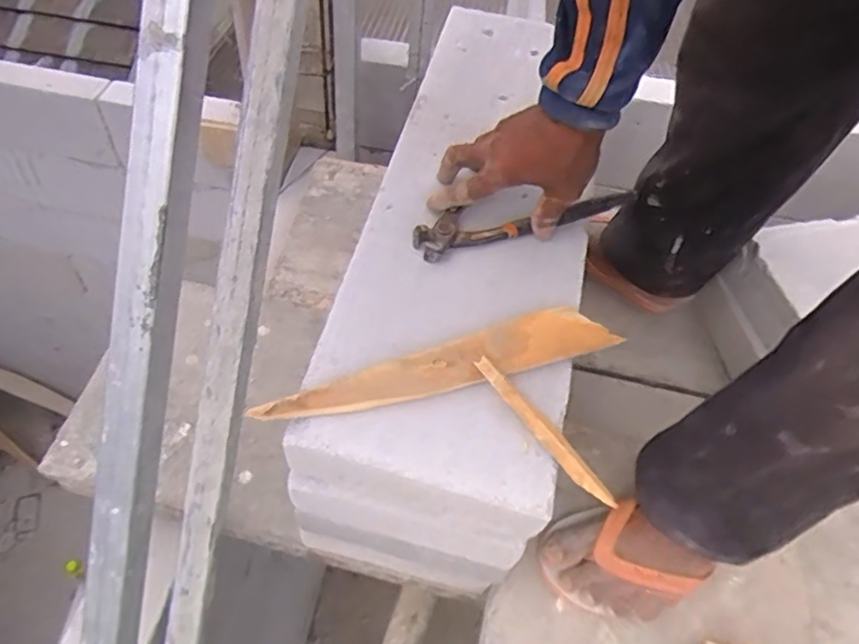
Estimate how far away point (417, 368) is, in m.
0.480
